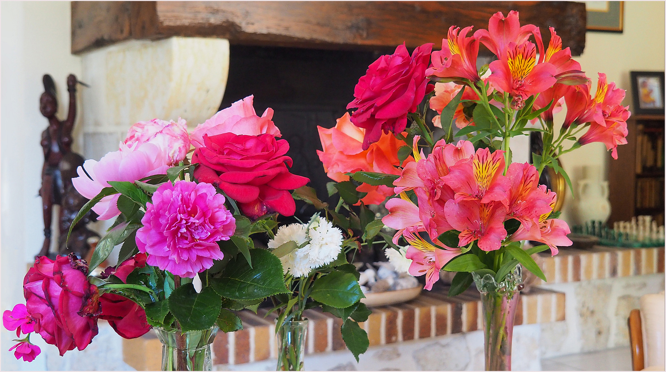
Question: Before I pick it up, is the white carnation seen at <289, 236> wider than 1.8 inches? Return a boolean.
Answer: True

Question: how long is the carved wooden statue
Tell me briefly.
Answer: Roughly 17.0 inches.

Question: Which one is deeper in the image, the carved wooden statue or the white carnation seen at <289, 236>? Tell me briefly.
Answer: The carved wooden statue, by depth.

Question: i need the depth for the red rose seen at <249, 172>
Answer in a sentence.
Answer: The camera is 40.1 inches from the red rose seen at <249, 172>.

